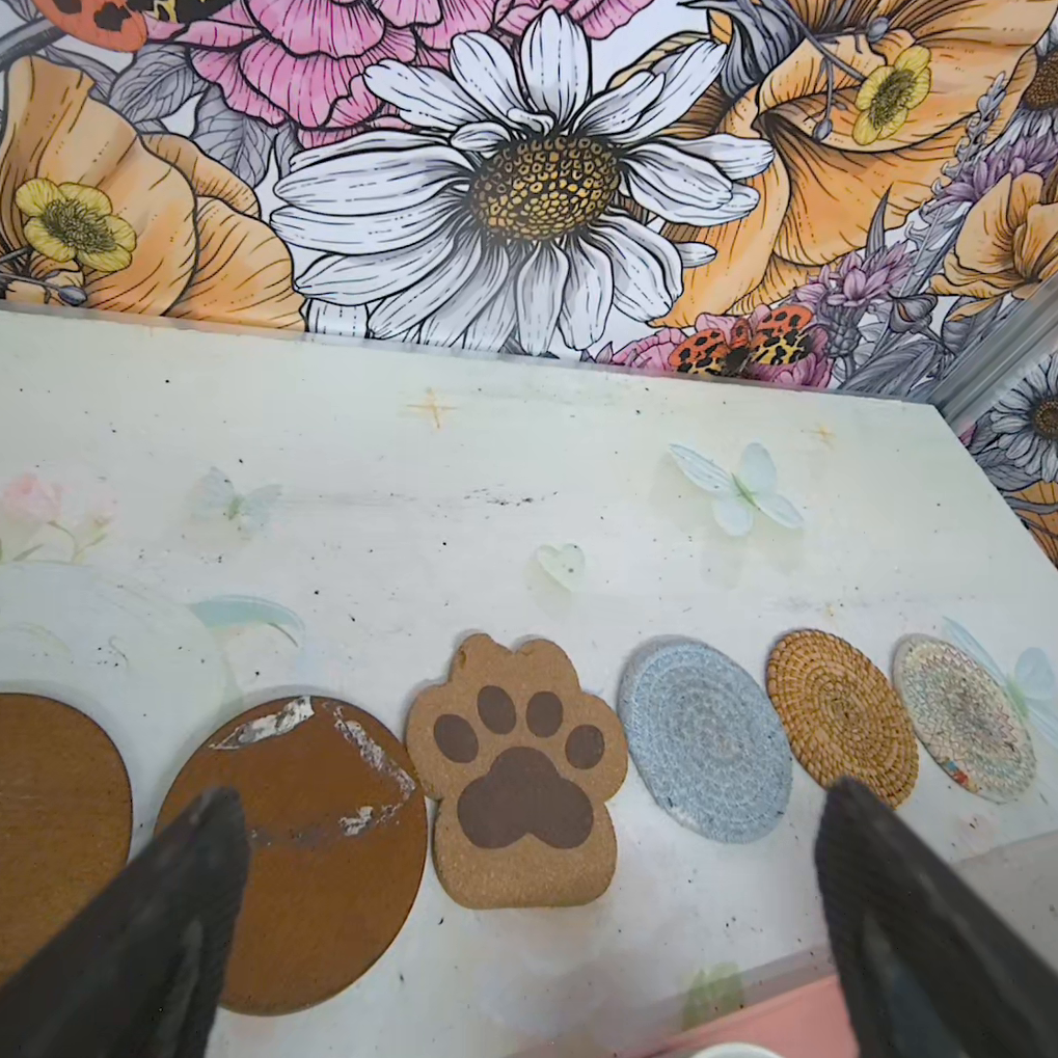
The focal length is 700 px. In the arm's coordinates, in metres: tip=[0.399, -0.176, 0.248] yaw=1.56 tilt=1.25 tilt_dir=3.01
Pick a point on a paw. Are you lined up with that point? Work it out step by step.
Paw: pixel (519, 777)
Where the gripper would land if it went straight down: (305, 1029)
Offset right in the picture ≈ 0.082 m
Offset up in the picture ≈ 0.094 m
Picture right, in the arm's axes = (cos(yaw), sin(yaw)) = (cos(1.56), sin(1.56)) = (0.011, 1.000)
Picture up, in the arm's axes = (-sin(yaw), cos(yaw)) = (-1.000, 0.011)
Move = offset right × picture right + offset up × picture up = 0.082 × (0.011, 1.000) + 0.094 × (-1.000, 0.011) = (-0.093, 0.083) m
Goal = tip + move = (0.399, -0.176) + (-0.093, 0.083) = (0.306, -0.093) m
Distance to move = √((-0.093)² + 0.083²) = 0.125 m
Lined up (within 0.02 m)? 0.125 ≥ 0.02, so no
